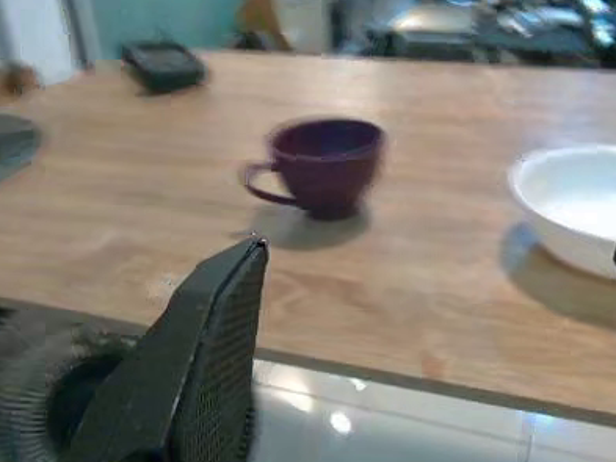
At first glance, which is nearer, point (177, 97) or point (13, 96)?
point (177, 97)

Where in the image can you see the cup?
(325, 163)

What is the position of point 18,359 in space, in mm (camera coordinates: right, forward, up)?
(-314, 738, -138)

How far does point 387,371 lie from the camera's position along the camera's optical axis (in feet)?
1.186

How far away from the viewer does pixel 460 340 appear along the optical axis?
0.375 m

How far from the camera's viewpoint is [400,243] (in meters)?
0.477

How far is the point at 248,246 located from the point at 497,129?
625 mm

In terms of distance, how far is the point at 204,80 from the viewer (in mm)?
919

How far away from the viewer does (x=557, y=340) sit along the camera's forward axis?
0.363 metres

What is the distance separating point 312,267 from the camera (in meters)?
0.461

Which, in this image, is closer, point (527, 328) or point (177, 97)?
point (527, 328)

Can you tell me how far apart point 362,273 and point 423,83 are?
0.490 m

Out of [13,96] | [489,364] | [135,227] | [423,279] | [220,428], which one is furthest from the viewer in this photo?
[13,96]

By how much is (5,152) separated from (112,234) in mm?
223

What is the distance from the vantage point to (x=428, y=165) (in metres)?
0.599

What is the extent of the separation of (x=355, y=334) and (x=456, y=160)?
0.895ft

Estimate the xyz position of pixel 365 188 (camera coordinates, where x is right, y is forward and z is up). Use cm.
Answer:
(4.8, 51.5, 3.5)

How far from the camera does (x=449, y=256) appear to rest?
45.5 centimetres
